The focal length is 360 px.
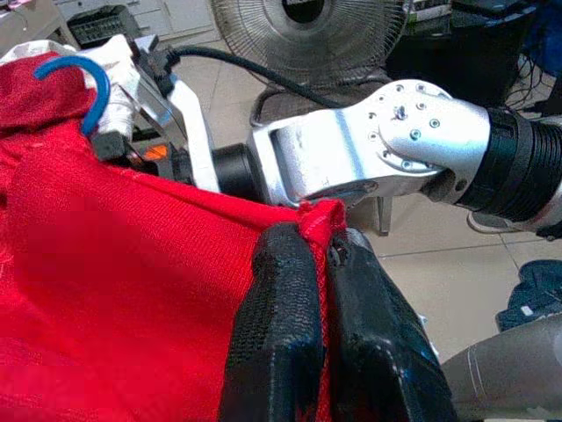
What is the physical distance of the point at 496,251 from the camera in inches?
41.28

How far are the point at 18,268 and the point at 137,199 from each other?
0.089 meters

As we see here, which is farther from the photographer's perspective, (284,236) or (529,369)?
(529,369)

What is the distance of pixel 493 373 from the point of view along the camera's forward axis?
38.9 cm

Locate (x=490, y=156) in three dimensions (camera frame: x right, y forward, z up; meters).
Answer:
(0.107, 0.185, 0.029)

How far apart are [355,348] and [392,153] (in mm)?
137

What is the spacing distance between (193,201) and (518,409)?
423 mm

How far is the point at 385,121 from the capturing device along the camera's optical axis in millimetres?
177

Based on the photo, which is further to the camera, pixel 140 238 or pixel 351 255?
pixel 140 238

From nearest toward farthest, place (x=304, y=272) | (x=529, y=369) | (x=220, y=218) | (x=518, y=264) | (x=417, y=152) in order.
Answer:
(x=304, y=272), (x=220, y=218), (x=417, y=152), (x=529, y=369), (x=518, y=264)

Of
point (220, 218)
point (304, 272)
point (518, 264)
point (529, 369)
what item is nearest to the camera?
point (304, 272)

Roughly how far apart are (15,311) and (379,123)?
21.3 centimetres

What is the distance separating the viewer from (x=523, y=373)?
354mm

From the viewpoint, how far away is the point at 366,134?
0.588 ft

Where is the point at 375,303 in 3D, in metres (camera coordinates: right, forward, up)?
(0.016, 0.063, -0.016)

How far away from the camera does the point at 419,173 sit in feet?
0.591

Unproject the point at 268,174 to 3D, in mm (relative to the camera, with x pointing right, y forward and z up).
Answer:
(-8, 173, 18)

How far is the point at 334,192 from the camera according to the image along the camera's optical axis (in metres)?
0.181

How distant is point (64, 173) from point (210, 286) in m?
0.084

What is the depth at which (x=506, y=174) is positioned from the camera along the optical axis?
18.8 cm

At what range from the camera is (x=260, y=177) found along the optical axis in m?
0.180

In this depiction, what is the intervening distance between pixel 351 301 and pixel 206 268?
7.6 cm

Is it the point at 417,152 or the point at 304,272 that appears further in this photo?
the point at 417,152
